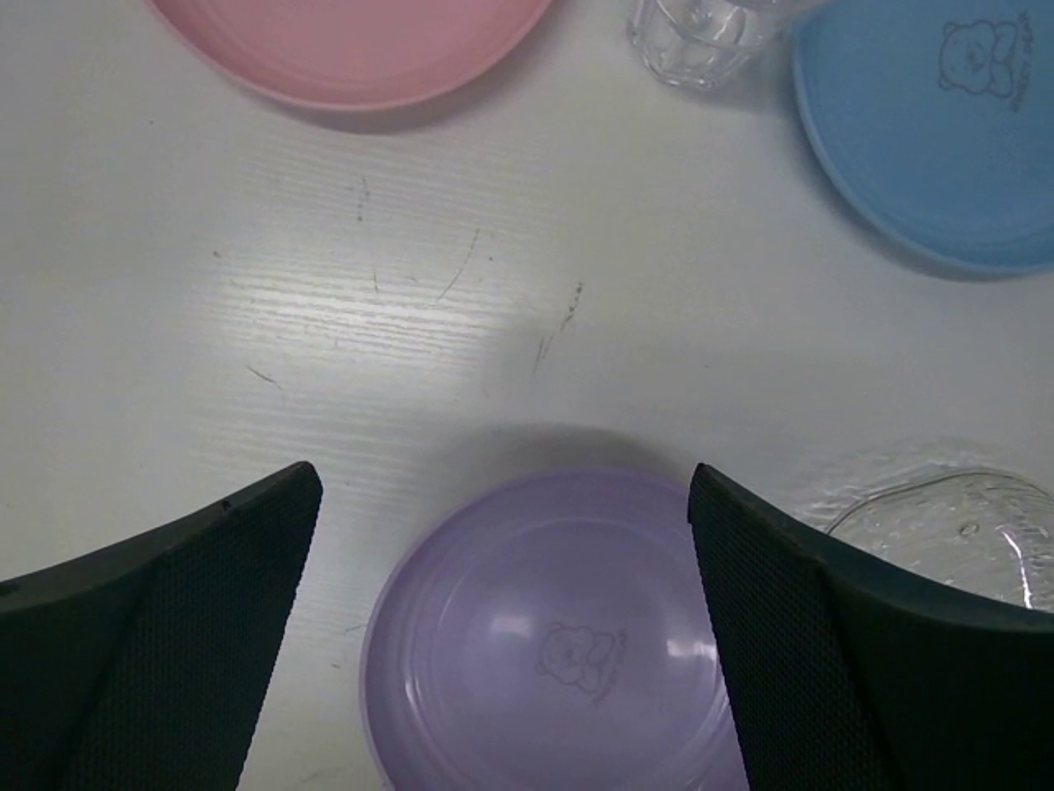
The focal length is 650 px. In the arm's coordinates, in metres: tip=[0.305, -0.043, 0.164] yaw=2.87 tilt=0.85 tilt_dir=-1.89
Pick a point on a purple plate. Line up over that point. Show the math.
Purple plate: pixel (552, 641)
Spot straight below the gripper: (496, 425)
Offset right in the image ≈ 0.026 m
Offset up in the image ≈ -0.102 m
Image right, in the arm's axes = (cos(yaw), sin(yaw)) = (cos(2.87), sin(2.87)) = (-0.963, 0.268)
Image up, in the arm's axes = (-sin(yaw), cos(yaw)) = (-0.268, -0.963)
Move = offset right * image right + offset up * image up = 0.026 * (-0.963, 0.268) + (-0.102) * (-0.268, -0.963) = (0.002, 0.105) m
Goal = tip + move = (0.305, -0.043) + (0.002, 0.105) = (0.307, 0.062) m
Length of the move = sqrt(0.002^2 + 0.105^2) = 0.105 m
Already lined up (within 0.02 m)? 0.105 >= 0.02, so no
